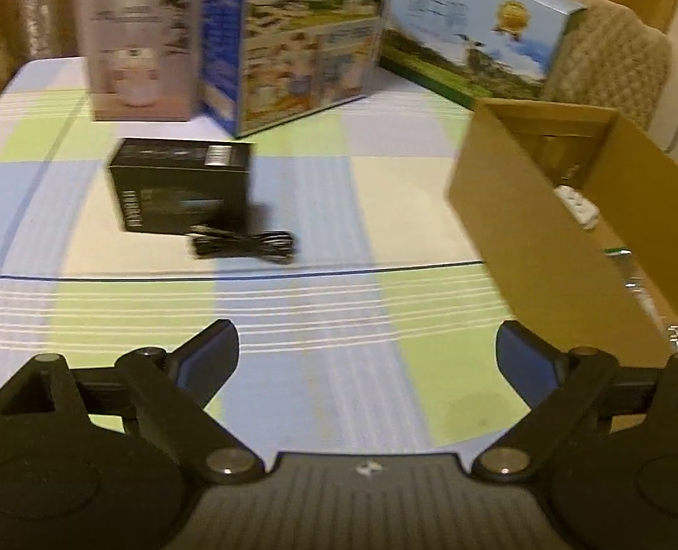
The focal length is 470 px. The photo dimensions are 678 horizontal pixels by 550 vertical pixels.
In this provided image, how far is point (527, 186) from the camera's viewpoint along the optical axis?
355 mm

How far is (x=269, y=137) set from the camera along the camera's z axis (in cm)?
54.0

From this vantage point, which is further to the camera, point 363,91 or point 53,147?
point 363,91

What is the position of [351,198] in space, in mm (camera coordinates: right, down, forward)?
(13, -81, 488)

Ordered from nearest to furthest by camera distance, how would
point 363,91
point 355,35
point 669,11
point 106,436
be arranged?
point 106,436
point 355,35
point 363,91
point 669,11

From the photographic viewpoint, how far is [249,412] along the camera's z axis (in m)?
0.323

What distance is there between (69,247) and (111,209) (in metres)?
0.060

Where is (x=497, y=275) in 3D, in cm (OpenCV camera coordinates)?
(14.9, 0.2, 42.6)

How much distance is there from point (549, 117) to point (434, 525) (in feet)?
1.601

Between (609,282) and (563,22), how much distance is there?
40.0 cm

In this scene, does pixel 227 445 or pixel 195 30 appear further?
pixel 195 30

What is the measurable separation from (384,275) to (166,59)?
0.342 metres

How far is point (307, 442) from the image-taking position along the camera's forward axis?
12.31 inches

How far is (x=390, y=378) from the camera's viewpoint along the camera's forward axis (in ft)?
1.168

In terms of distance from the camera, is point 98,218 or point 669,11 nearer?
point 98,218

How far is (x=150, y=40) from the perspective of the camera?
0.444 metres

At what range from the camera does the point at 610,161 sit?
0.491m

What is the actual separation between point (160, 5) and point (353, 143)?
0.930ft

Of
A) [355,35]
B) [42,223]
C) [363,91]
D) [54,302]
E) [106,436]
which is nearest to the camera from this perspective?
[106,436]

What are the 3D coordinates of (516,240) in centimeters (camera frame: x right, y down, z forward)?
(15.3, -2.8, 38.6)

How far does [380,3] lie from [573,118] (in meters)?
0.280

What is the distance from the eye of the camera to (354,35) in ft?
1.735

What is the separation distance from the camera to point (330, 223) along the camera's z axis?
18.05 inches
